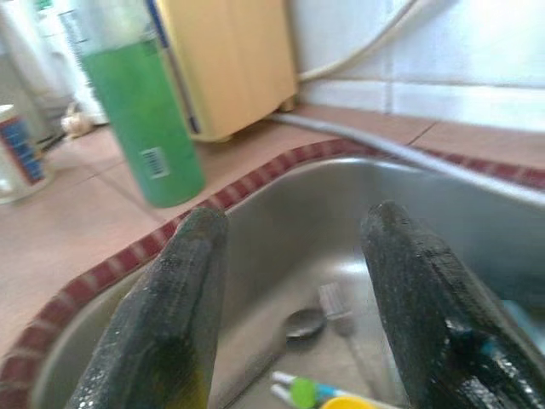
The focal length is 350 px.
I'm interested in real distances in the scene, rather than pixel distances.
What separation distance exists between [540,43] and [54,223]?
43.6cm

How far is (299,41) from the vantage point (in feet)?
1.379

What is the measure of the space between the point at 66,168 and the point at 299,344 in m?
0.358

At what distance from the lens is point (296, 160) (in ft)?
1.135

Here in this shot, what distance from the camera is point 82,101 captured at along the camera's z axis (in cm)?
56.3

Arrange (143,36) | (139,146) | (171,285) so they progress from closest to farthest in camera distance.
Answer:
1. (171,285)
2. (143,36)
3. (139,146)

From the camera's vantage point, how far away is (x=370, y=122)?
0.372 meters

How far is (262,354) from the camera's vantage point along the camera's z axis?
33.7cm

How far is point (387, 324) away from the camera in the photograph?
0.081 meters

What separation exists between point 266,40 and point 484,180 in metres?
0.257

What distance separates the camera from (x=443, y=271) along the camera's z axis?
0.065 meters

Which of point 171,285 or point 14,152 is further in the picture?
point 14,152

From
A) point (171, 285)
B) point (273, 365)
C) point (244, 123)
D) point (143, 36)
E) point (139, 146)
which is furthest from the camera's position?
point (244, 123)

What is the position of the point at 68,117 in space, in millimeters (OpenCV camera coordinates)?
(-325, -132, 554)

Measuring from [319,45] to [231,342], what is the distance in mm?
341

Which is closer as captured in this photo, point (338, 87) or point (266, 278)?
point (266, 278)

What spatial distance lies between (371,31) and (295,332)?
31.7 centimetres

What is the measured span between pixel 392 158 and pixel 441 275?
26.7 cm

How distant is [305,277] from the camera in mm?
384

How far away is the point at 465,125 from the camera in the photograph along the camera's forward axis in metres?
0.322

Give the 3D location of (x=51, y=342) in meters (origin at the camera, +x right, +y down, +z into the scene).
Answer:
(-0.137, 0.090, 0.216)

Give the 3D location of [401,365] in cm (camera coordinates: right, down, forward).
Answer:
(2.8, 3.6, 7.4)

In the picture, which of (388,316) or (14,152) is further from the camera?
(14,152)
